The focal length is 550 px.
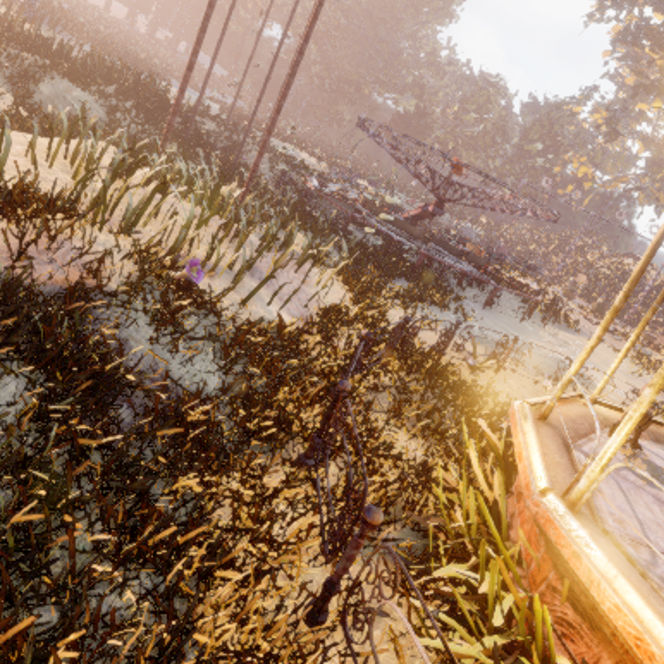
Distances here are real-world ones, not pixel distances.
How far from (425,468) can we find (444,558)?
1468 millimetres

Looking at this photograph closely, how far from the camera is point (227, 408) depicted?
6956mm

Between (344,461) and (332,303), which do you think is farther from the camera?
(332,303)

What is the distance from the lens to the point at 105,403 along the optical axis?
5193 millimetres

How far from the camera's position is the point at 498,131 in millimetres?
77258

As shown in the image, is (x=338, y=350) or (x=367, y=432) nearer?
(x=367, y=432)

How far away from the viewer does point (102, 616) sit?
348 centimetres

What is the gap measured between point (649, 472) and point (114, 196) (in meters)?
9.54

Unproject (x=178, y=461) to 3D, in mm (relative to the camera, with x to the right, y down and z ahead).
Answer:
(-1389, 1180, 5067)

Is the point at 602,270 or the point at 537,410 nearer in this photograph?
the point at 537,410

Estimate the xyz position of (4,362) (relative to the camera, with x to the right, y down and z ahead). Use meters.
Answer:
(-2.71, 0.25, 4.66)

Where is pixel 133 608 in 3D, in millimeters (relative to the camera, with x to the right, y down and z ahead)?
(-1370, 1914, 3892)

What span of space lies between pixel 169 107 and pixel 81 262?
19.1 m

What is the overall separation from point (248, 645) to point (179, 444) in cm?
213

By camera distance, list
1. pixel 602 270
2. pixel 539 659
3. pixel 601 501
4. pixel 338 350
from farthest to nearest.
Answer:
pixel 602 270
pixel 338 350
pixel 601 501
pixel 539 659

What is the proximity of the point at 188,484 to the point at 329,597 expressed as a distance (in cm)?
175

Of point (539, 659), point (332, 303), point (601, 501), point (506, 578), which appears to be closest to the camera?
point (539, 659)

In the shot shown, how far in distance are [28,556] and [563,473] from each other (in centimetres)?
437

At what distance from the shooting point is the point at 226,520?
5.30 m

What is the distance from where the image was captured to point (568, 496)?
4.75 m

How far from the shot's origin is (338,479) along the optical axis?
650cm

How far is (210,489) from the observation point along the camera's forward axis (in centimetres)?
524

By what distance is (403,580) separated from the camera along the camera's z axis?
5.49 meters
